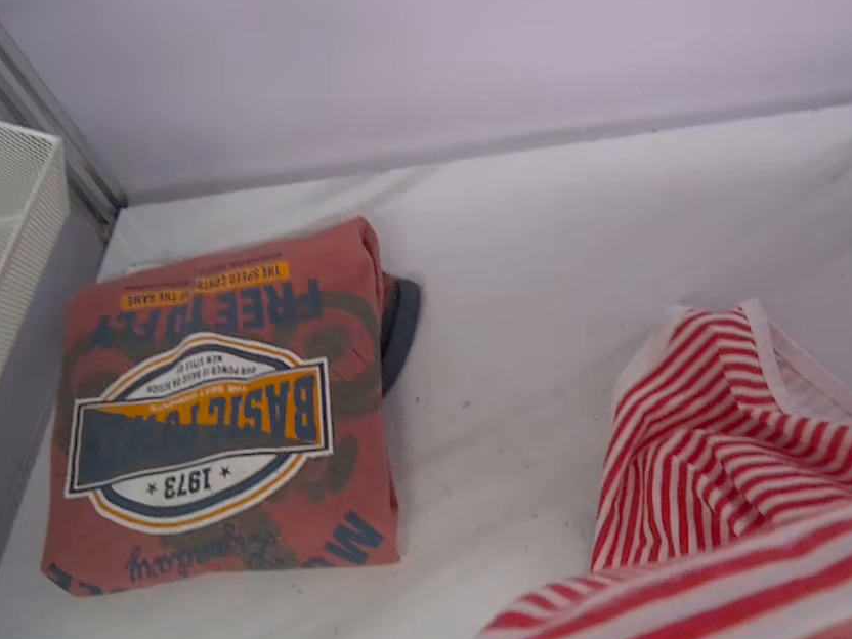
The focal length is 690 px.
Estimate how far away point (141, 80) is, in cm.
58.6
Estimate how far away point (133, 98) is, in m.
0.602
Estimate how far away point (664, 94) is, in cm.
57.7
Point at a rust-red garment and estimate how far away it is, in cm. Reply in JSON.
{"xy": [220, 435], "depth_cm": 43.1}
